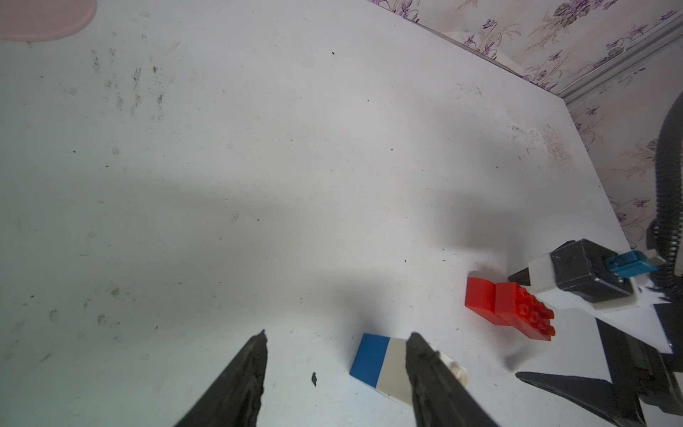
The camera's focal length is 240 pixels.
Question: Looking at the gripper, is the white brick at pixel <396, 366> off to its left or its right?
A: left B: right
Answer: B: right

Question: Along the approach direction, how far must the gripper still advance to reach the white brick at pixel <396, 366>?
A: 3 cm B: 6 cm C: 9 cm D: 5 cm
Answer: A: 3 cm

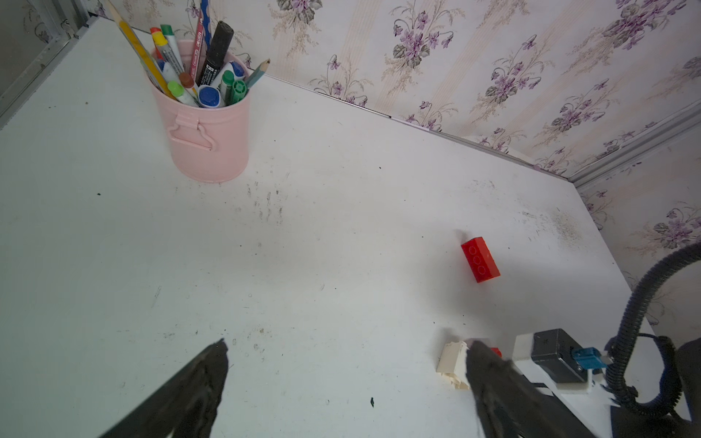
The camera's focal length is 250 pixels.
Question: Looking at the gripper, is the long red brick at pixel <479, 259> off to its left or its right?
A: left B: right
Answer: B: right

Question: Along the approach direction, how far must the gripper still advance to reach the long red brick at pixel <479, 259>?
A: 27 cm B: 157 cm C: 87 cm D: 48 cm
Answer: A: 27 cm

